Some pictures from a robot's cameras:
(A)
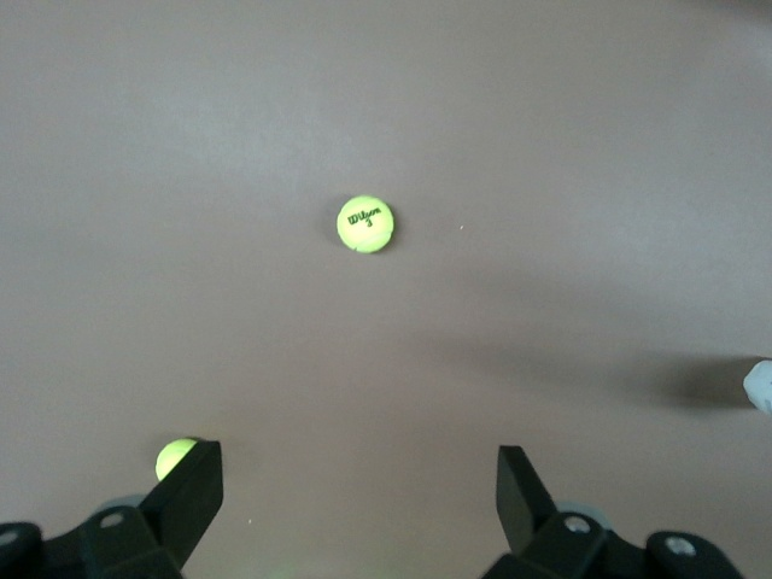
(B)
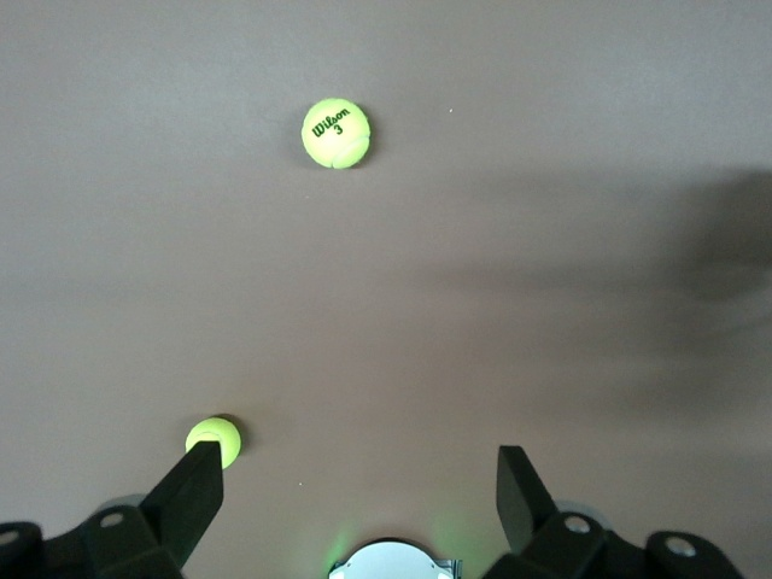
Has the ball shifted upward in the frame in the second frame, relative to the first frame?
yes
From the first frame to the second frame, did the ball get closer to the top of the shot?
yes
